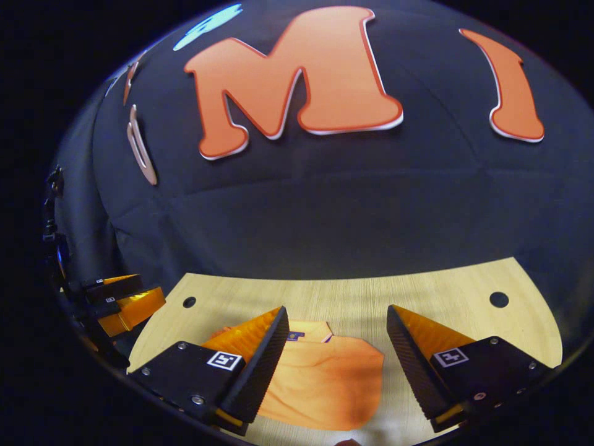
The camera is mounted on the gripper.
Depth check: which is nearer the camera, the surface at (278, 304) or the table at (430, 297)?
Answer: The table at (430, 297) is nearer.
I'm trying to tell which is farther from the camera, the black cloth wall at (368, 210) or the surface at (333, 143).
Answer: The farther one is the black cloth wall at (368, 210).
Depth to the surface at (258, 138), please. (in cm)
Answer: 29.3 cm or so.
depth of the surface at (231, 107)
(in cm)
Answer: Roughly 26.3 cm.
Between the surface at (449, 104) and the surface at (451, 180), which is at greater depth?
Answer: That would be the surface at (451, 180).
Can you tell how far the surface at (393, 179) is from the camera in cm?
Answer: I'd say 28.0 cm.
